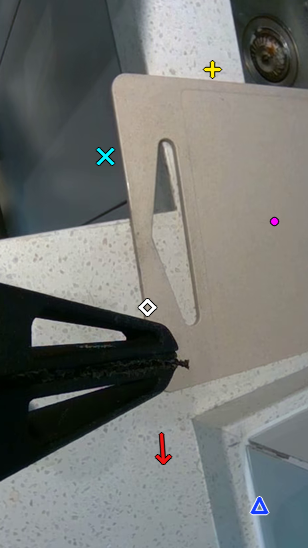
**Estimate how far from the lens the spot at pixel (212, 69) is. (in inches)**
14.4 inches

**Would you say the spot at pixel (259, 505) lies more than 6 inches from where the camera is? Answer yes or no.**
yes

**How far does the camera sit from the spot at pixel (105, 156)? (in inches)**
17.0 inches

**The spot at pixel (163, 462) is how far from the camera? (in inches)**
11.8 inches

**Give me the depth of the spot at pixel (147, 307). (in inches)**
12.1 inches

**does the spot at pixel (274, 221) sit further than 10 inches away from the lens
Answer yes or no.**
yes

